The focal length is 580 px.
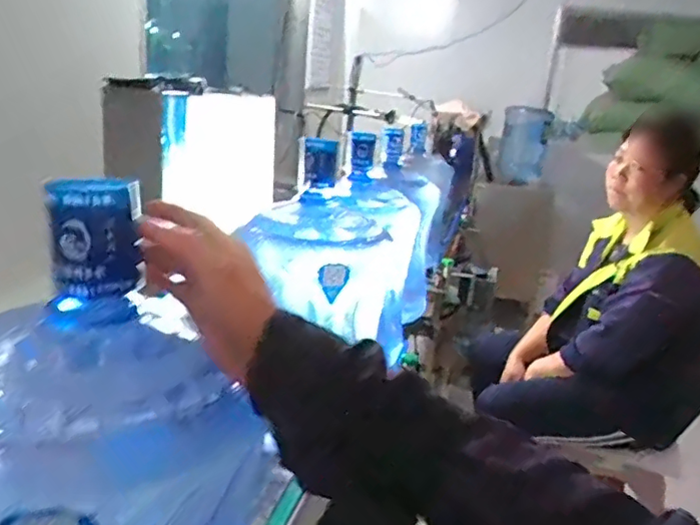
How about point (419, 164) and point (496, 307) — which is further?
point (496, 307)

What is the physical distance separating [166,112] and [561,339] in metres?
1.176

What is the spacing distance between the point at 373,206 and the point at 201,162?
0.843 m

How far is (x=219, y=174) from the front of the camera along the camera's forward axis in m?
1.911

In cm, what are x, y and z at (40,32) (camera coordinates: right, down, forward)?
(-104.5, -77.6, 197.6)

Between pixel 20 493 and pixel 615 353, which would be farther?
pixel 615 353

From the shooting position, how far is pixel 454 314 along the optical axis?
6.738ft

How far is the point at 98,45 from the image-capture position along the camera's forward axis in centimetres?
196.1

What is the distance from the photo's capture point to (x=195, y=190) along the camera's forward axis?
191.1 cm

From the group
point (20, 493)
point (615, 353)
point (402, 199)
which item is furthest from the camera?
point (615, 353)

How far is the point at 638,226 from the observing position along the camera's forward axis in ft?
5.254

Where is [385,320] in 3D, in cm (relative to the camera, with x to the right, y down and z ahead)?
(8.2, 13.4, 136.6)

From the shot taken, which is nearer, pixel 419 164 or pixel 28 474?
pixel 28 474

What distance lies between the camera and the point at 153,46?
2.360 meters

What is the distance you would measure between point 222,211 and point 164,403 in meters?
1.541

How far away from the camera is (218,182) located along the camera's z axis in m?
1.944

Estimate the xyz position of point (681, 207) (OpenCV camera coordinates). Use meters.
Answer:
(0.841, -0.139, 1.483)

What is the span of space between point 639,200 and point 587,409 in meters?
0.584

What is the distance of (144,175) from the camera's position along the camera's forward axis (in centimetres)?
125.3

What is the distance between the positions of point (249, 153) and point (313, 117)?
1058mm

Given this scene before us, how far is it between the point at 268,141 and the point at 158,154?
71.6 centimetres

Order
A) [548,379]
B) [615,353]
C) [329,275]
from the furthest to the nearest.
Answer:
1. [548,379]
2. [615,353]
3. [329,275]

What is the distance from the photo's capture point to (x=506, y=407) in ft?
5.578
